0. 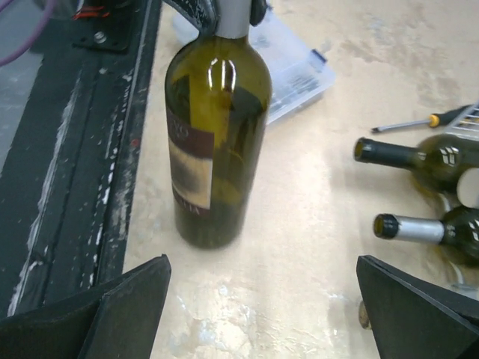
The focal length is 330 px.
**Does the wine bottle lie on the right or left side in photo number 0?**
right

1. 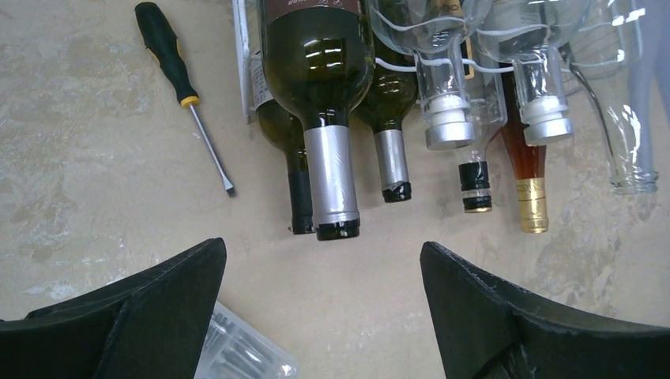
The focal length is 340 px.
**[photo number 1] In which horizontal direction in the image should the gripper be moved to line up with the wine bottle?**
right

